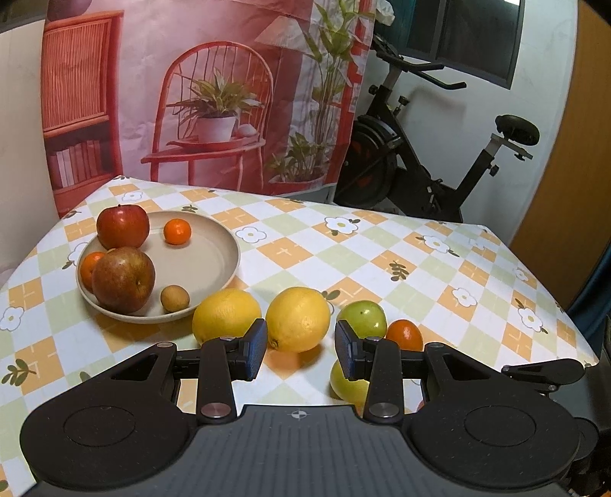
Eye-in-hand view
sensor-to-pixel (399, 295) distance: 0.347 m
pixel (234, 24) range from camera: 0.619 m
pixel (372, 219) camera distance: 0.515 m
nearer of pixel (460, 162) and pixel (500, 328): pixel (500, 328)
estimated depth of pixel (286, 350): 0.230 m
